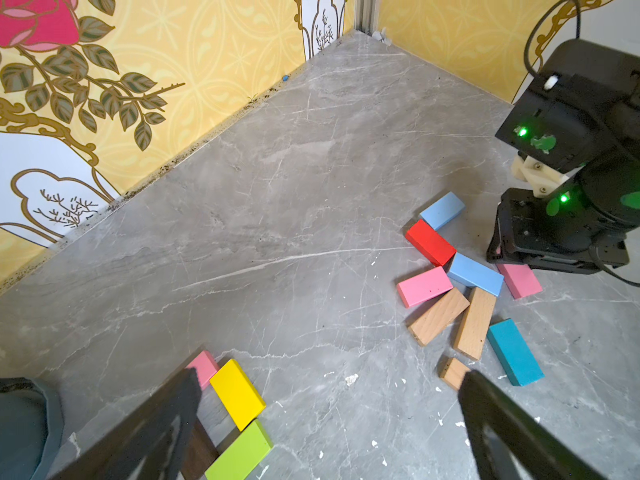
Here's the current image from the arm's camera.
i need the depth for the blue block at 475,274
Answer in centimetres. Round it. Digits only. 33
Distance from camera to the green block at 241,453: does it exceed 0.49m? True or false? false
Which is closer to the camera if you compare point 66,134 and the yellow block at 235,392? yellow block at 235,392
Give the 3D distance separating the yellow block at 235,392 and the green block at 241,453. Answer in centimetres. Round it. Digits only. 5
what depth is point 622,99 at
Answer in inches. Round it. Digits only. 6
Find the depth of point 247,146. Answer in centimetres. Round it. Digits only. 45
